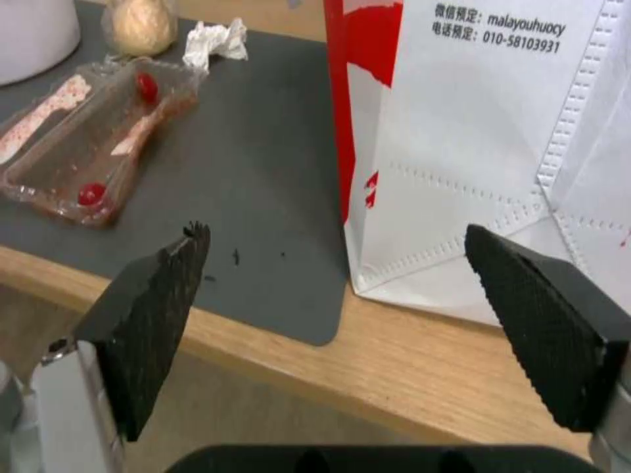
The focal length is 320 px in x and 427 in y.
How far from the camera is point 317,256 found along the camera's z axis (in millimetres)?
294

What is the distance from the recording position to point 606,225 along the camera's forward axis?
0.178 meters

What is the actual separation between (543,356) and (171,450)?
945 millimetres

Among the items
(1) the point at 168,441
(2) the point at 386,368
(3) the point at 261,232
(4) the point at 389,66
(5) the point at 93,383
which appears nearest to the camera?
(5) the point at 93,383

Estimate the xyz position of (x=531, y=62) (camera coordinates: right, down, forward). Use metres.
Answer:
(0.105, -0.064, 0.154)

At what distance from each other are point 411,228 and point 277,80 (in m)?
0.310

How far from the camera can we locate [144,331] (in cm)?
8.2

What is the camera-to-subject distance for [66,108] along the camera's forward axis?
36.9cm

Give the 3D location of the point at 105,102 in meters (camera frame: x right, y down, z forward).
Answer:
(-0.253, -0.121, 0.380)

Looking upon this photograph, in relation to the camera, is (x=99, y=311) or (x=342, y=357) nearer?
(x=99, y=311)

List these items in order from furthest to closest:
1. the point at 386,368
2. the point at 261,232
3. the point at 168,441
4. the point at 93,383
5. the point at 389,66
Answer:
the point at 168,441
the point at 261,232
the point at 386,368
the point at 389,66
the point at 93,383

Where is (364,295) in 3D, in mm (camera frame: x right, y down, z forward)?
(40, 37, 266)

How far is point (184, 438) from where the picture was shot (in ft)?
2.751

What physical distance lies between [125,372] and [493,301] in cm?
10.9

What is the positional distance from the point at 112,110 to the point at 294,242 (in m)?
0.266

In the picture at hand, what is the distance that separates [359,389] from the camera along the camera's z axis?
0.227m

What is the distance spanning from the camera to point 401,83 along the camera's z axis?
0.178 metres

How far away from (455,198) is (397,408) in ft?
0.372

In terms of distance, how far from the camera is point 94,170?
13.14 inches

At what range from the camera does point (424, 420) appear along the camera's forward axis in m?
0.217

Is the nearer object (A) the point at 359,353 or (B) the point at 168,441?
(A) the point at 359,353

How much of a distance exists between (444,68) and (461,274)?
109 mm

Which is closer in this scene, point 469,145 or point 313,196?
point 469,145
